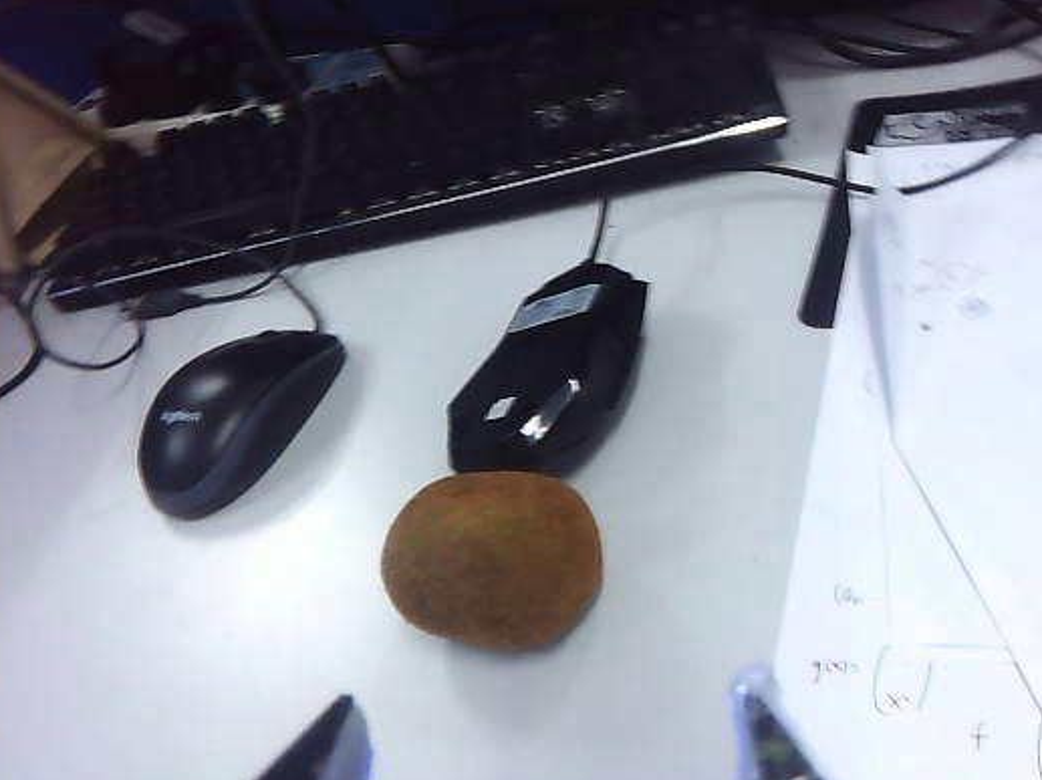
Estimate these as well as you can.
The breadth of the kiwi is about 7.1 centimeters.
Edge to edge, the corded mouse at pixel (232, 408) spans 6.0 centimeters.
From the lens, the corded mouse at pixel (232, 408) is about 38.7 centimeters away.
